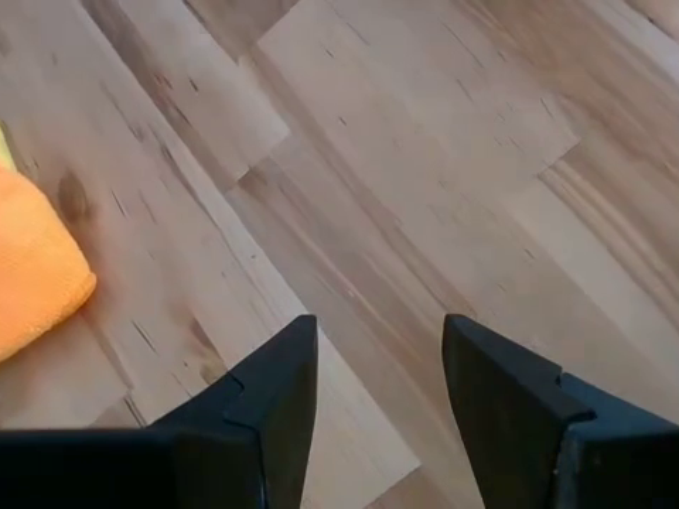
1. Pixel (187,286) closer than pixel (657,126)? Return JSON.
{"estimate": false}
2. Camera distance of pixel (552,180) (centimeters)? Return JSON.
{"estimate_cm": 17.8}
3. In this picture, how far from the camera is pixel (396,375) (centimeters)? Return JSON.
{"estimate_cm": 18.4}
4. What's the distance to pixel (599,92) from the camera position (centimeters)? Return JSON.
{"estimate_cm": 17.8}
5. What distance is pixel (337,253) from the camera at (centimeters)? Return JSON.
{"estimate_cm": 19.8}
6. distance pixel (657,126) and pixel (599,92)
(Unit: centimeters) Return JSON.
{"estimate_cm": 2.5}
